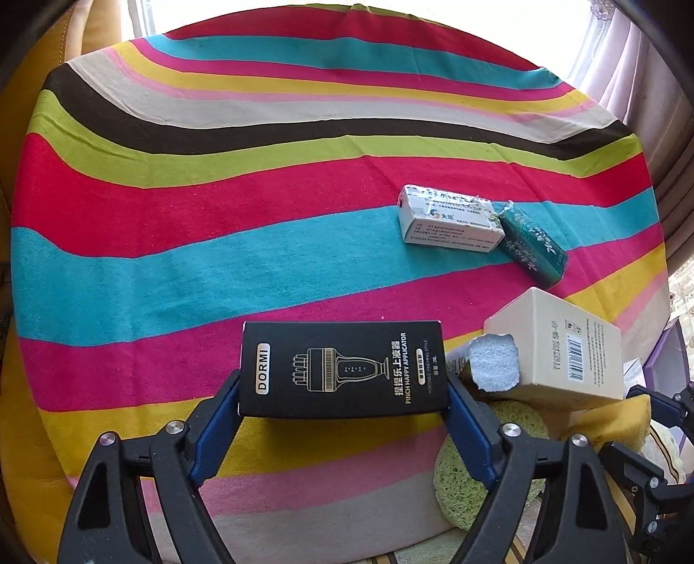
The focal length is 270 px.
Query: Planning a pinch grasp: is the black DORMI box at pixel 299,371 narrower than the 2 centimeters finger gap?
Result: No.
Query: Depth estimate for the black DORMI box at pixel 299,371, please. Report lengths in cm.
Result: 9.6 centimeters.
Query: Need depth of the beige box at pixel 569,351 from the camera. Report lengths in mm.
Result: 95 millimeters.
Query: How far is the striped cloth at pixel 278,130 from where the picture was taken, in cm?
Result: 23.0 centimeters.
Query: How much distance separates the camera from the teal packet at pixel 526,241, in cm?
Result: 15.8 centimeters.
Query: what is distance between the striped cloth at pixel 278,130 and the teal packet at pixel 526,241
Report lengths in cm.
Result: 25.0 centimeters.
